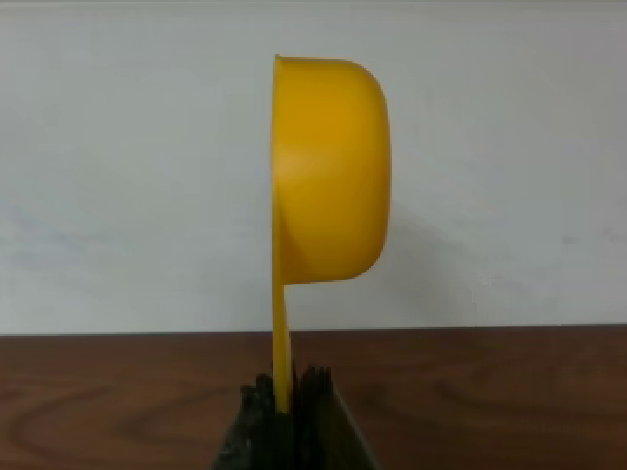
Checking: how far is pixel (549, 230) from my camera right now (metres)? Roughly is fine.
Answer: 0.54
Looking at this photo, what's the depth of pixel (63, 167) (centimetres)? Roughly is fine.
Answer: 44
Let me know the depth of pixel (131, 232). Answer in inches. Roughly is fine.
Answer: 19
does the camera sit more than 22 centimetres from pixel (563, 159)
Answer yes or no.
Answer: yes
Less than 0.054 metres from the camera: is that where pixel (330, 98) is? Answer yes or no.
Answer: no
